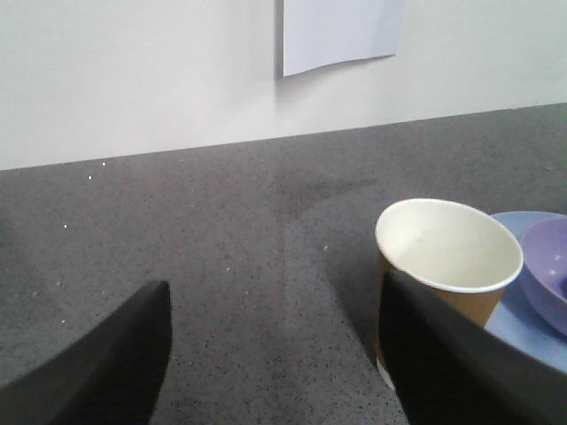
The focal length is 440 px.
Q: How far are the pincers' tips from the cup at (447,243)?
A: 246 mm from the fingertips.
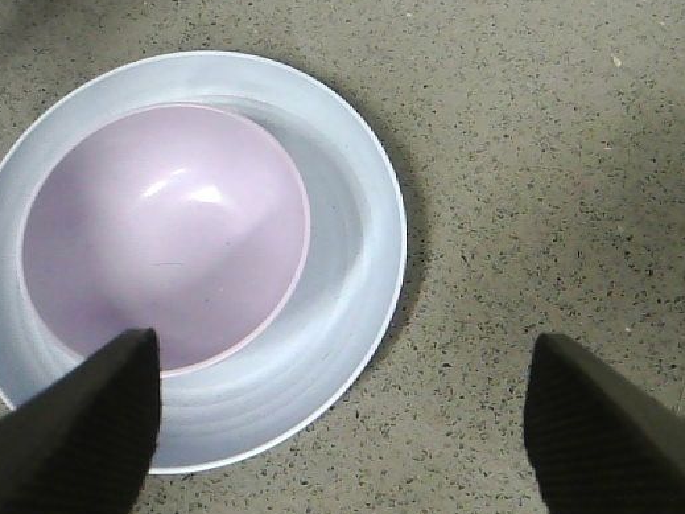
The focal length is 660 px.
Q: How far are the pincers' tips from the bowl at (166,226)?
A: 258 mm from the fingertips.
